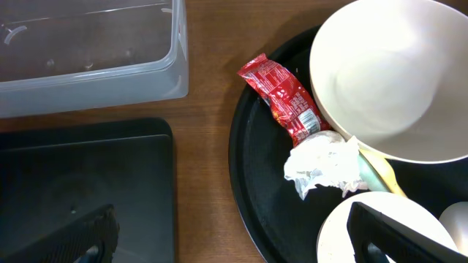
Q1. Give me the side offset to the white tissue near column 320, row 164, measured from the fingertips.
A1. For the white tissue near column 320, row 164: 9.0 cm right.

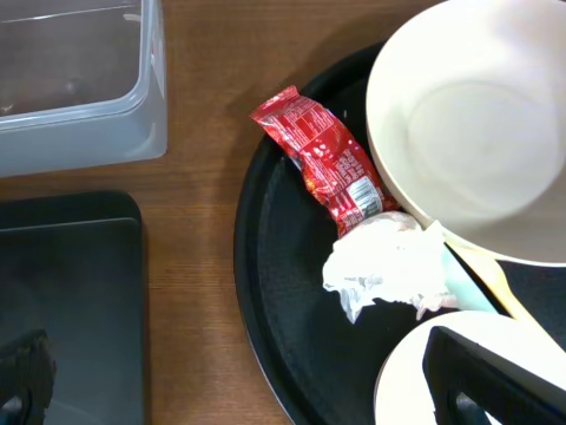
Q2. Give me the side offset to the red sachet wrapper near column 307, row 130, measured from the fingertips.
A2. For the red sachet wrapper near column 307, row 130: 4.7 cm right.

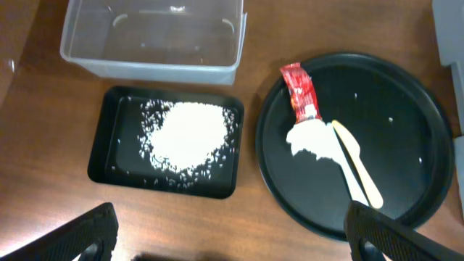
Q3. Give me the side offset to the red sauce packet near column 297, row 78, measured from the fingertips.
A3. For the red sauce packet near column 297, row 78: 12.3 cm right.

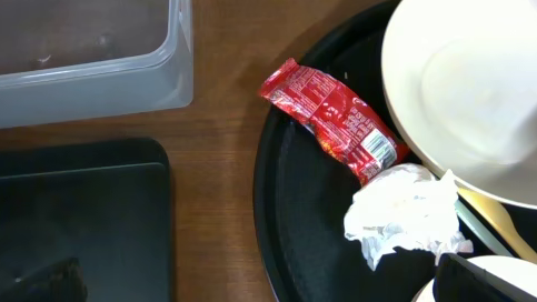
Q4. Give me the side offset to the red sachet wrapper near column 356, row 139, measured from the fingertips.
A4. For the red sachet wrapper near column 356, row 139: 7.1 cm right.

